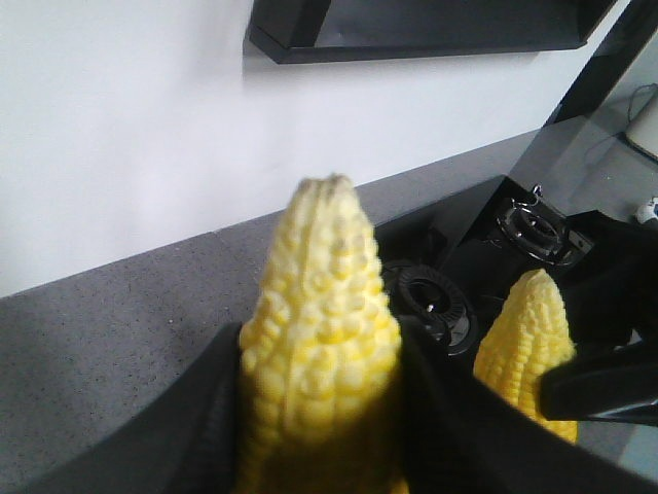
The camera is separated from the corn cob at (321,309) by 0.098 m.
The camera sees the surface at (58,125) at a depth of 0.455 m.
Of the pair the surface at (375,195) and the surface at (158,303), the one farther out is the surface at (375,195).
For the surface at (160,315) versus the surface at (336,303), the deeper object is the surface at (160,315).
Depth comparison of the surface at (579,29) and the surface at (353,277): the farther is the surface at (579,29).
